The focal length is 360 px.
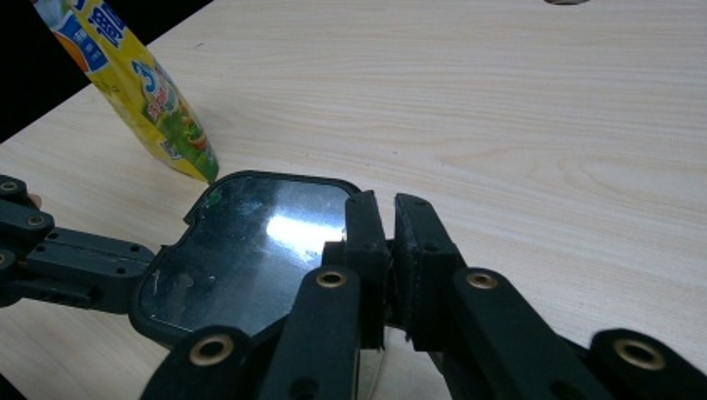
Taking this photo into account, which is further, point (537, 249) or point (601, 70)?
point (601, 70)

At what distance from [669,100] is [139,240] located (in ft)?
1.298

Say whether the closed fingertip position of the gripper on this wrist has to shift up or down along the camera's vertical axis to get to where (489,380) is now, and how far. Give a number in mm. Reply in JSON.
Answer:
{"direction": "down", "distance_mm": 20}

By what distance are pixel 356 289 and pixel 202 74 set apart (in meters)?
0.448

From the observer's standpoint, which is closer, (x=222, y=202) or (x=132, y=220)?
(x=222, y=202)

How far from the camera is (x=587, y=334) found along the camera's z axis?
0.550 feet

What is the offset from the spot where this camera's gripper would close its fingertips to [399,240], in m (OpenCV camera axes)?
(0.003, 0.004, -0.021)

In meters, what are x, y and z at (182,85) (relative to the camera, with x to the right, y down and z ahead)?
(-0.203, -0.135, 0.429)

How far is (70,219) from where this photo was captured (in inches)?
12.01

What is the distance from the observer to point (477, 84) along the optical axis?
0.311m

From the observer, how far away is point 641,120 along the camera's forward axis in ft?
0.806

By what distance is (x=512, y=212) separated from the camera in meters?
0.219

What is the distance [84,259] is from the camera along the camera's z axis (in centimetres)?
12.8

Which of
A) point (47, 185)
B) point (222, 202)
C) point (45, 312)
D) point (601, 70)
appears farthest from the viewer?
point (47, 185)

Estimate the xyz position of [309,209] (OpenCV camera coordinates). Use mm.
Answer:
(-14, 3, 118)

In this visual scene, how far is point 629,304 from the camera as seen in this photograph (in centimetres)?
17.2

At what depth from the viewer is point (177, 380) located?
4.8cm

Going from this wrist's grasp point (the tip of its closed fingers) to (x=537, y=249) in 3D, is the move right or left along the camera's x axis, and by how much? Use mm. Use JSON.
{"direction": "right", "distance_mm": 94}

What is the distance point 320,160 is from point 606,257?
19.6 cm

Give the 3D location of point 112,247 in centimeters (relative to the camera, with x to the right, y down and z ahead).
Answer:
(-9.2, 1.8, 13.8)

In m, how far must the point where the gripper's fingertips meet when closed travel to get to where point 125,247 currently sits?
0.102

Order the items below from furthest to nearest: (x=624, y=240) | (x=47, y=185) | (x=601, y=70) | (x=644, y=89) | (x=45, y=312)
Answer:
(x=47, y=185) > (x=601, y=70) > (x=644, y=89) > (x=45, y=312) > (x=624, y=240)

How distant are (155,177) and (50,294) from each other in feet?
0.694

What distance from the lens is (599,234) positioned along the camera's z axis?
0.652 ft

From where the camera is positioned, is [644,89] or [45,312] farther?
[644,89]

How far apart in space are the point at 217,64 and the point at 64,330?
33.4 centimetres

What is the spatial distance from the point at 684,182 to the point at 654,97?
8.4cm
